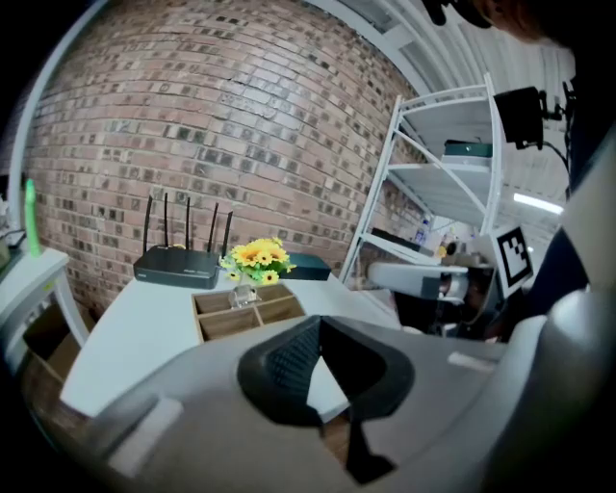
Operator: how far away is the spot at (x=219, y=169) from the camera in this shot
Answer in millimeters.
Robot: Looks like 460 millimeters.
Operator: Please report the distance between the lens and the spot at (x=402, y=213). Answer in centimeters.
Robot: Close to 98.5 centimeters.
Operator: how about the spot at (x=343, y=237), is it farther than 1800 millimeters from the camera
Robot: No
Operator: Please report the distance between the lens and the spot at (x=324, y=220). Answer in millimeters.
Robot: Its depth is about 726 millimeters.
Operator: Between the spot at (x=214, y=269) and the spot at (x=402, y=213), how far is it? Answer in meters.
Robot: About 1.190 meters apart.
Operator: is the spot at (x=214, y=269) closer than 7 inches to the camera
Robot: No
